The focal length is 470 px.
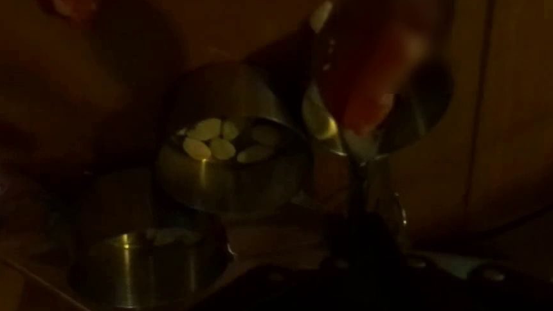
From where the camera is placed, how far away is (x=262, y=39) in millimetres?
193

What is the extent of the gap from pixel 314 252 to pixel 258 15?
0.198m

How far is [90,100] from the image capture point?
208 mm

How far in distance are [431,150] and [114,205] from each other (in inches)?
6.60

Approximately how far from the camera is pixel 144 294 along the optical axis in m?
0.274

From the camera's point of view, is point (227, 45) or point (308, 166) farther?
point (308, 166)

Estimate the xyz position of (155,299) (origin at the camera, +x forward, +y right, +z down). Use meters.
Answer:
(0.275, -0.072, 0.086)

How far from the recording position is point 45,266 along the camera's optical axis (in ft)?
1.036

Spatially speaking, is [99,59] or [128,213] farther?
[128,213]

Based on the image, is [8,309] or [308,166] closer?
[308,166]

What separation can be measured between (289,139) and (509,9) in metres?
0.106

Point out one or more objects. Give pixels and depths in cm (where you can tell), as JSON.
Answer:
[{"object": "metal measuring cup", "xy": [234, 184], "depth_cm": 24.3}, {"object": "silver spoon", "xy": [433, 5]}]

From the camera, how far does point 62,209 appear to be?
25.9 centimetres

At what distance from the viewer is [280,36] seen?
19.2 centimetres

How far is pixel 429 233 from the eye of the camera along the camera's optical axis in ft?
1.063

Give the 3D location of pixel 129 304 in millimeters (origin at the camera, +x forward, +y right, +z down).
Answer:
(270, -86, 87)

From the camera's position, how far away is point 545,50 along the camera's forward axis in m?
0.211

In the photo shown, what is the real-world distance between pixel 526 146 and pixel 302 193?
0.412 ft
